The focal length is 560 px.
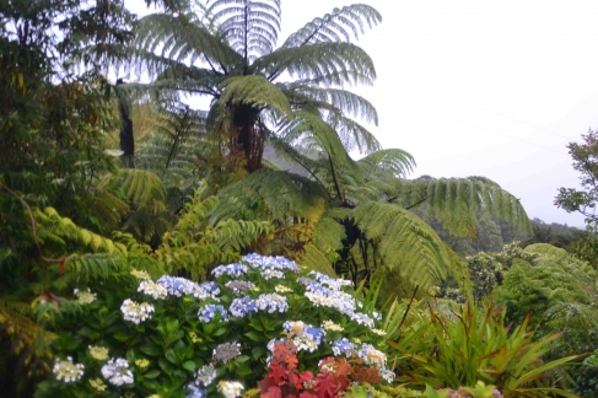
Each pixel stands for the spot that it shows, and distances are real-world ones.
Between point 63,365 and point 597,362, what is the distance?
2897 mm

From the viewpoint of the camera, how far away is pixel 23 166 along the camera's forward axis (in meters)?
2.20

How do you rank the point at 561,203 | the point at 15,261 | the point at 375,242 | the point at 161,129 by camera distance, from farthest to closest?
the point at 161,129
the point at 375,242
the point at 561,203
the point at 15,261

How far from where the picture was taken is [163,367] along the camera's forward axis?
215 cm

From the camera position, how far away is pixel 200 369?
2.19 m

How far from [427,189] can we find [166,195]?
2211mm

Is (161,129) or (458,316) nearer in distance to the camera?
(458,316)

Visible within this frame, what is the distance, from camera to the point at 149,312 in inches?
87.3

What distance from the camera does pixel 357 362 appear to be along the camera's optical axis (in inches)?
91.9

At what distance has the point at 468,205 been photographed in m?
4.53

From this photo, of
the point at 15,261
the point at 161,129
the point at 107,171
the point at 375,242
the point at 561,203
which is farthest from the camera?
the point at 161,129

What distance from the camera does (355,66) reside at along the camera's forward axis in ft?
16.9

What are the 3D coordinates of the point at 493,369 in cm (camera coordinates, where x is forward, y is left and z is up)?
(305, -107, -94)

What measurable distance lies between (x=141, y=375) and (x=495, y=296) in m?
3.28

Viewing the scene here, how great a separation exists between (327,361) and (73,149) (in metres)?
1.39

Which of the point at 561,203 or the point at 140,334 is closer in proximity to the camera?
the point at 140,334

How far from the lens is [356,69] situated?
5.22 m

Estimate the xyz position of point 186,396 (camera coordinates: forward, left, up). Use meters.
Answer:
(2.15, 0.43, -0.75)

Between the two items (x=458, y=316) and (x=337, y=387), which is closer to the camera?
(x=337, y=387)

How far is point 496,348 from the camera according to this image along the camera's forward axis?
3221 mm

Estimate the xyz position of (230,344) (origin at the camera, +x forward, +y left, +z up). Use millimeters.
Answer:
(2270, 277, -588)

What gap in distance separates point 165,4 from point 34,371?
5.58 ft

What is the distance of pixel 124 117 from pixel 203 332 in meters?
3.44
